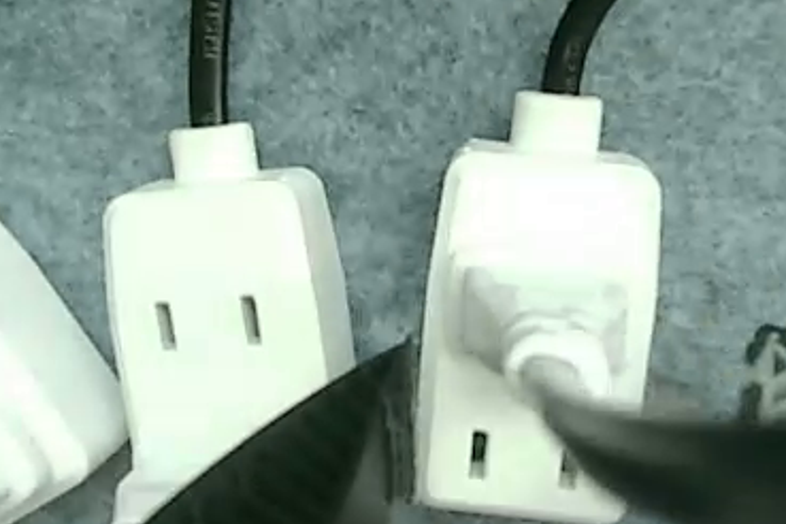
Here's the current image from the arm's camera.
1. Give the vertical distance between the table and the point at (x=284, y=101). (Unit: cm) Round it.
0
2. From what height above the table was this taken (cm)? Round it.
14
